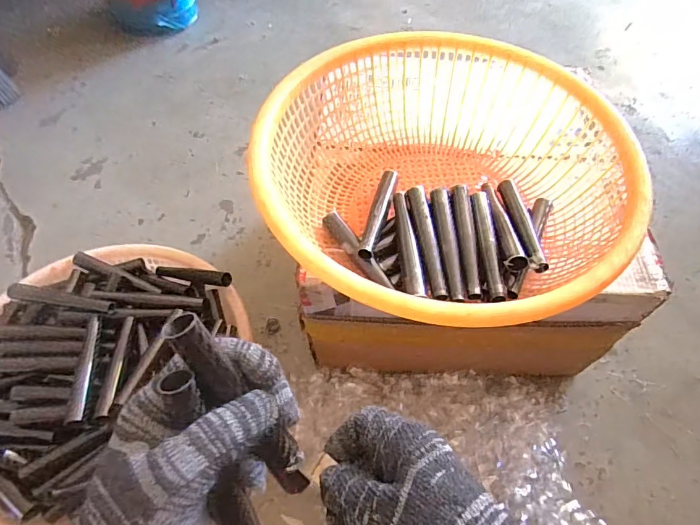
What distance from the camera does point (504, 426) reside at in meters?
0.652

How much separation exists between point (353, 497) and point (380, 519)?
2.1cm

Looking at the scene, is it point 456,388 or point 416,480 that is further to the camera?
point 456,388

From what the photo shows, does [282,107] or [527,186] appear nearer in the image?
[282,107]

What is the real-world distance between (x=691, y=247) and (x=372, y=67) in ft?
2.533

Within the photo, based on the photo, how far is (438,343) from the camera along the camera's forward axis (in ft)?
2.373

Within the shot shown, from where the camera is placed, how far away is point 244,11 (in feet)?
4.218

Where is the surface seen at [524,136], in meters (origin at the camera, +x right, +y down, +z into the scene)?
(0.237, -0.172, 0.575)

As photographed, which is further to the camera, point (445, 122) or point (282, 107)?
point (445, 122)

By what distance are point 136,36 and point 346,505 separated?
1346 millimetres

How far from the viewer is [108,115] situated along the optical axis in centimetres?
108.6

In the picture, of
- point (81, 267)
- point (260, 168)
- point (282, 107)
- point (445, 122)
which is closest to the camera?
point (260, 168)

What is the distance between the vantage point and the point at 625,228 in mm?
395

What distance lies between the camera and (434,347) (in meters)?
0.728

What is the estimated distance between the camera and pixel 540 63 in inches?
20.65

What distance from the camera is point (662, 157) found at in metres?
0.985

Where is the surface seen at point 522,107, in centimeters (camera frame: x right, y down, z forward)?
(23.1, -20.6, 56.2)

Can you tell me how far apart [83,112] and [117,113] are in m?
0.079

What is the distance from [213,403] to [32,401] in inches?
19.73

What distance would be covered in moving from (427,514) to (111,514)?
14.5 centimetres

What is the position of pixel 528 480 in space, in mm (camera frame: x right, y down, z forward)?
(260, 317, 614)

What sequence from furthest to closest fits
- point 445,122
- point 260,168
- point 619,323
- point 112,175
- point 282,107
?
1. point 112,175
2. point 445,122
3. point 619,323
4. point 282,107
5. point 260,168

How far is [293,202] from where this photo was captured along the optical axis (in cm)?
50.4
